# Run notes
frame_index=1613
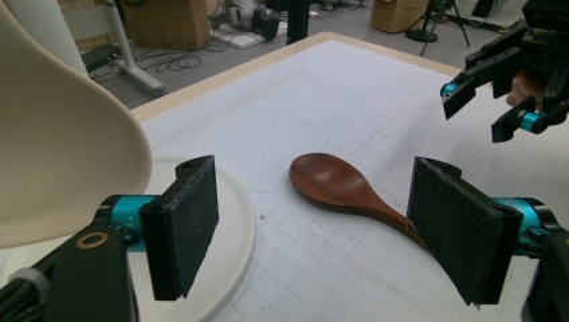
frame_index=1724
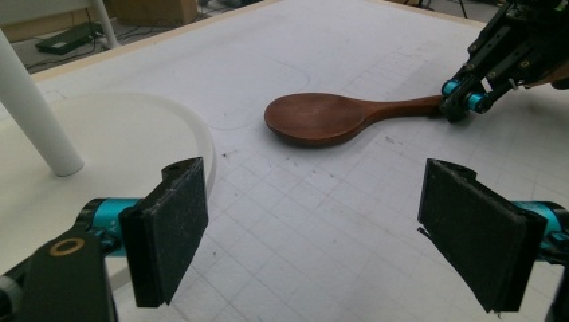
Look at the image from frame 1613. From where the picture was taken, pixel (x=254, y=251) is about 0.267 meters away.
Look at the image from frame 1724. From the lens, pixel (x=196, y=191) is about 0.092 meters away.
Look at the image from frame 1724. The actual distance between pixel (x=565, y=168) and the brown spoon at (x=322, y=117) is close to 0.209 meters.
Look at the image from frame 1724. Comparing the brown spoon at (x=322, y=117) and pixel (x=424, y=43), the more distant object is pixel (x=424, y=43).
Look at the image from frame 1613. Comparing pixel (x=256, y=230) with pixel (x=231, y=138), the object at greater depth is pixel (x=231, y=138).
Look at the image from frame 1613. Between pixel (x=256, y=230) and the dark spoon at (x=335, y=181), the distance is 0.100 meters.
